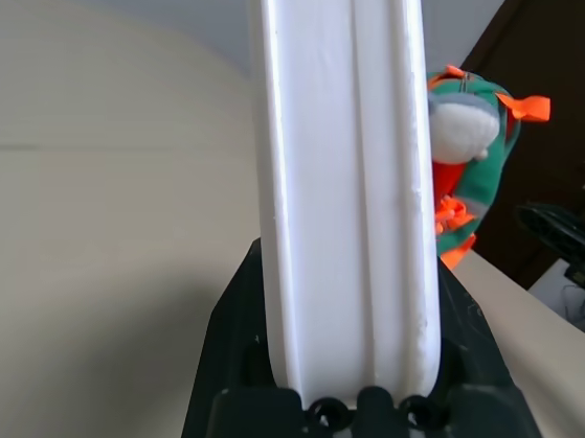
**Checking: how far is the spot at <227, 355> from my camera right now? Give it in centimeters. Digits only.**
7.4

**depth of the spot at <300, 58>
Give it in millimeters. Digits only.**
70

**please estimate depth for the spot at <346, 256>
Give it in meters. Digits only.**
0.070

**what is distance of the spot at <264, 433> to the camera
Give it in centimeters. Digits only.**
6.1

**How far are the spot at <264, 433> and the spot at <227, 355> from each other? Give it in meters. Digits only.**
0.017

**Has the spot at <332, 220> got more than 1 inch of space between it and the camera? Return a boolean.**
True

